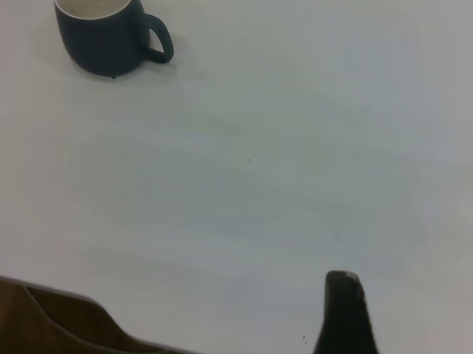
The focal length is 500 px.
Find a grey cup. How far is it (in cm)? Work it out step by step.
Location: (103, 24)
Edge pixels: (60, 34), (143, 10)
Span in the image = sqrt((143 - 60)**2 + (34 - 10)**2) = 86 px
Real span ~ 9.2 cm
Depth = focal length * real span / span in the image = 500 * 9.2 / 86 = 53.5 cm
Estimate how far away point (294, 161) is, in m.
0.531
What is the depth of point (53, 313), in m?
1.220
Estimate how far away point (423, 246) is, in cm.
48.8
